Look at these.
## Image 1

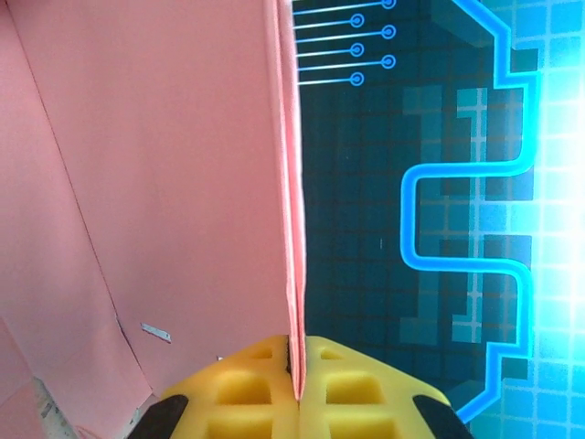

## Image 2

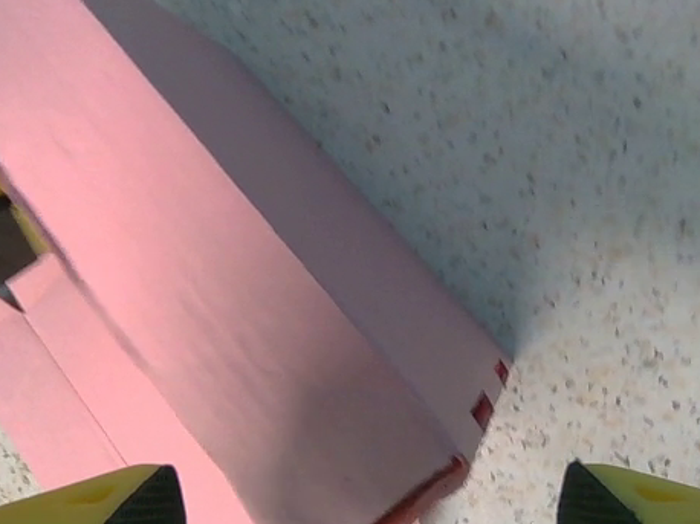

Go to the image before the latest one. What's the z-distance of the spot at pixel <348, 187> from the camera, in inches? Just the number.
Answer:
18.3
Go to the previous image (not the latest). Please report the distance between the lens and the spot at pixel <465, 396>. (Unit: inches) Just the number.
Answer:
17.5
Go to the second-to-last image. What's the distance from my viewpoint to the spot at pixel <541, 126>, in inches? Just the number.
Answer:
16.2
